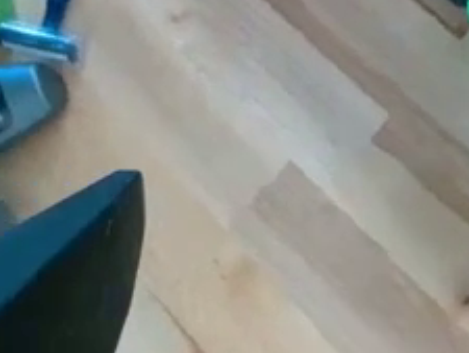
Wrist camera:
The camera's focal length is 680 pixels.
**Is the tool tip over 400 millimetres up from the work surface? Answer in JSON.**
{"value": false}

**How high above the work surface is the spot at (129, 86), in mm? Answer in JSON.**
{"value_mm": 0}

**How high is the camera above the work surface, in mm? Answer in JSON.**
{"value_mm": 292}

